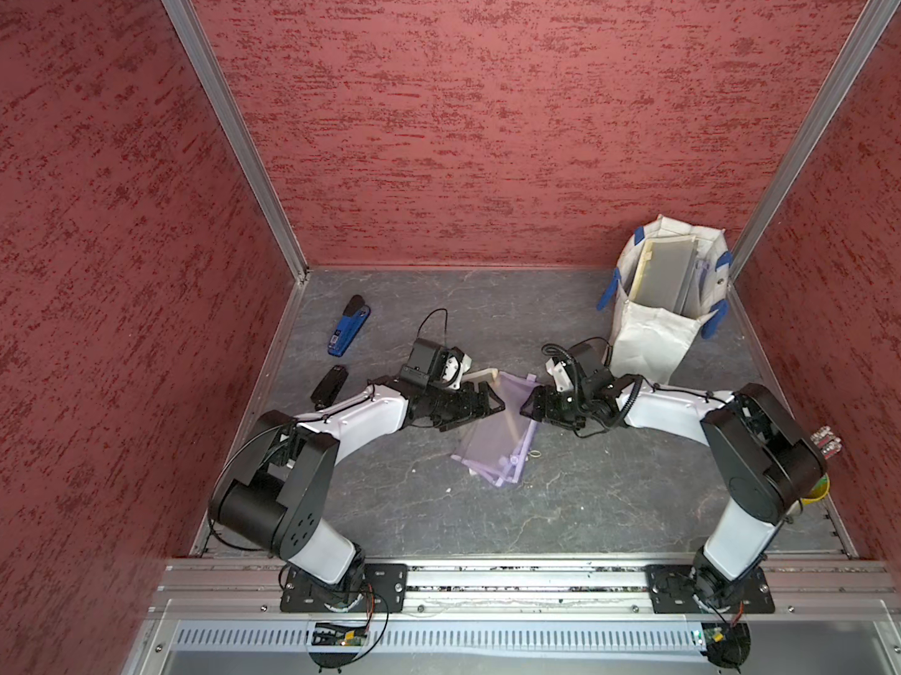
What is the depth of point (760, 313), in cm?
114.5
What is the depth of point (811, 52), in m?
0.842
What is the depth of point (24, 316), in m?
0.536
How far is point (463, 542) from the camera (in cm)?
80.2
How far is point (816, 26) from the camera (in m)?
0.809
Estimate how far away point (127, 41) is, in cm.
68.6
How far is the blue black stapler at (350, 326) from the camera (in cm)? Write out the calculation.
Physical span ~ 15.4 cm
Opposite edges: (337, 355), (363, 298)
Apparent span = sqrt((363 - 337)**2 + (355 - 298)**2) = 63 px
Focal length ~ 450 px
Depth = focal length * physical span / apparent span = 450 * 15.4 / 63 = 110.0 cm
